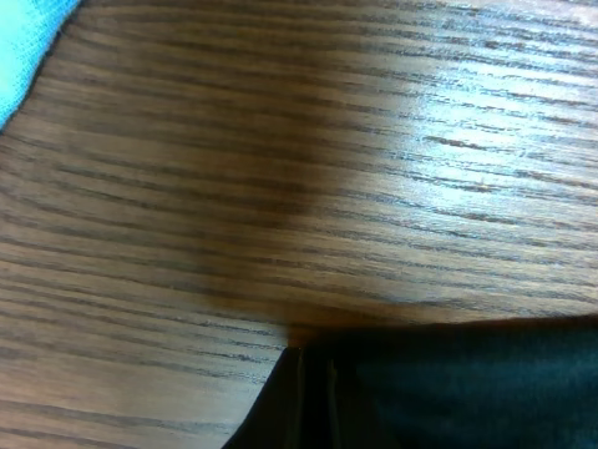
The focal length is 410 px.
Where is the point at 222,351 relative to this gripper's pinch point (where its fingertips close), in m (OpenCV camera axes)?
(-0.022, -0.003, 0.003)

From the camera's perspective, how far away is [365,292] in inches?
3.56

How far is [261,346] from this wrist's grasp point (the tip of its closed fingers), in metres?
0.014

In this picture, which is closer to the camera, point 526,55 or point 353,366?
point 526,55

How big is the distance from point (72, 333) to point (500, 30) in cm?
11.5

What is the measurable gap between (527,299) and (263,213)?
0.061 metres

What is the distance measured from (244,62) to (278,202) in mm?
28

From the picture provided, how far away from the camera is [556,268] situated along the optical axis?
0.084 metres

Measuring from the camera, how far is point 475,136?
0.257 feet

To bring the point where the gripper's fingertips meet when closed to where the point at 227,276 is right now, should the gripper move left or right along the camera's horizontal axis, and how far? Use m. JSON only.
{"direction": "left", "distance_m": 0.020}

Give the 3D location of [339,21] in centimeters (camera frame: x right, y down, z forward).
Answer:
(0.8, -3.8, 7.5)

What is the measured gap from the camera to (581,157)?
0.077m

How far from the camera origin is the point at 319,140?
8.2 centimetres

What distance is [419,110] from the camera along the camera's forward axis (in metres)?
0.078

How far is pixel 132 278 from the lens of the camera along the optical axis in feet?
0.312

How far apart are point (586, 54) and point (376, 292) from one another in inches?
2.43

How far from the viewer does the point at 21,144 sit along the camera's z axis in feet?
0.291

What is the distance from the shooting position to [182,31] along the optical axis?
79mm

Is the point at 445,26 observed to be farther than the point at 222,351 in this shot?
No

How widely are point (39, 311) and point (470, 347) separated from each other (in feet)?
0.337

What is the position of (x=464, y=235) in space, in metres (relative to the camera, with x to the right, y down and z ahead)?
(0.035, 0.002, 0.084)

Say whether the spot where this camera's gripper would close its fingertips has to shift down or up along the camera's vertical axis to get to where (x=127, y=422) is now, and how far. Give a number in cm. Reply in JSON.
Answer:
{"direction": "down", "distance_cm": 1.8}

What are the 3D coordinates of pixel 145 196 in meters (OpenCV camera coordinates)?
(-0.033, -0.006, 0.089)

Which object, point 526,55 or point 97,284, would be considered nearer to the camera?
point 526,55

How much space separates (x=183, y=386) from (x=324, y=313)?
0.041 m
